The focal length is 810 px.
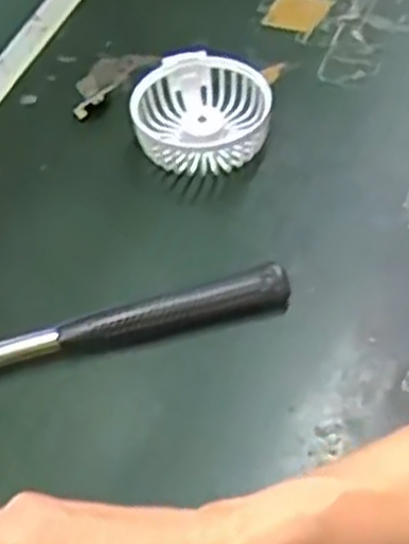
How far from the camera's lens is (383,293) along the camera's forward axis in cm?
46.0

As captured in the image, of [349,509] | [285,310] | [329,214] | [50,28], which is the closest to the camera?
[349,509]

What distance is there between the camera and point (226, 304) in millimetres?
444

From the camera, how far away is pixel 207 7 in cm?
65.5

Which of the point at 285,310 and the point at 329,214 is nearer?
the point at 285,310

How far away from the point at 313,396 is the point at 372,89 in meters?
0.26

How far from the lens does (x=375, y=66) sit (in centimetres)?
59.2

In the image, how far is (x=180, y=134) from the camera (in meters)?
0.53

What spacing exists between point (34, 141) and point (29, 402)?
21.3 cm

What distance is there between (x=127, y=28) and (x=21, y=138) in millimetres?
138

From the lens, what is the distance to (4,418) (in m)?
0.42

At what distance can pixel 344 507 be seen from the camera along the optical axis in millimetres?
321

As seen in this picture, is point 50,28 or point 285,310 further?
point 50,28

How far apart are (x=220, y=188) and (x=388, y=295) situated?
135 millimetres

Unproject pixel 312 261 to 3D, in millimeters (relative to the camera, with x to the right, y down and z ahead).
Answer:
(64, -6, 479)

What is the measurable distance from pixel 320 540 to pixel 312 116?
32.8cm

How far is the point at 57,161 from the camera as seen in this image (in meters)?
0.55

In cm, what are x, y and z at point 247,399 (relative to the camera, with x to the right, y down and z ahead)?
(2.3, 6.8, 42.2)

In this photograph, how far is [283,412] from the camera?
41.7cm

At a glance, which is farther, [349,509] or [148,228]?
[148,228]

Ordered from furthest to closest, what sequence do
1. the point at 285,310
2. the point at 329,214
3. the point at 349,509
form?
the point at 329,214 → the point at 285,310 → the point at 349,509

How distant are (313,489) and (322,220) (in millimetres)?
218

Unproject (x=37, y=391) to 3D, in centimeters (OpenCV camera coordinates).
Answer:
(-8.9, 6.4, 42.9)
